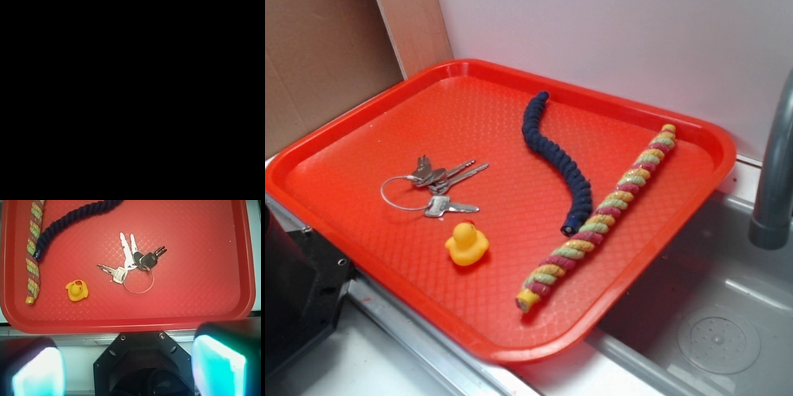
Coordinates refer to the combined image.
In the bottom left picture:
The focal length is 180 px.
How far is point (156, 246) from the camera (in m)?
0.292
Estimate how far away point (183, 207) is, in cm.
29.8
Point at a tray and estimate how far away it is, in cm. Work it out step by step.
Pixel: (203, 233)
Edge pixels: (1, 244), (250, 239)
Apparent span = sqrt((250 - 1)^2 + (244 - 239)^2) = 249 px
Actual span: about 40.5 cm
Depth = focal length * actual span / apparent span = 180 * 40.5 / 249 = 29.3 cm
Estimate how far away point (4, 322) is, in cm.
28.5
